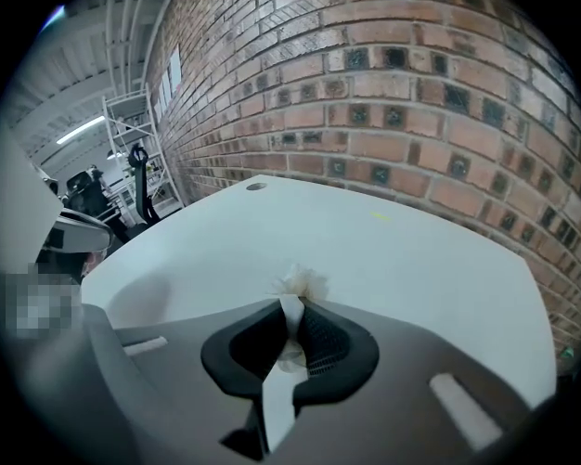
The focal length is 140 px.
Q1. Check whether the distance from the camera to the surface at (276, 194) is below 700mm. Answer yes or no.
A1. yes

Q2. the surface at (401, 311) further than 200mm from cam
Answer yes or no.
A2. no

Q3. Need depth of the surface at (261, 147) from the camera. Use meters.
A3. Its depth is about 0.411m.

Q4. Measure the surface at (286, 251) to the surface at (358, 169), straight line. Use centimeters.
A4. Best guess: 25.3cm.

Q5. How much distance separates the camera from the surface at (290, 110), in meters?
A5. Close to 0.288m.

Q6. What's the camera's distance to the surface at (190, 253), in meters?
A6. Its depth is about 0.179m.

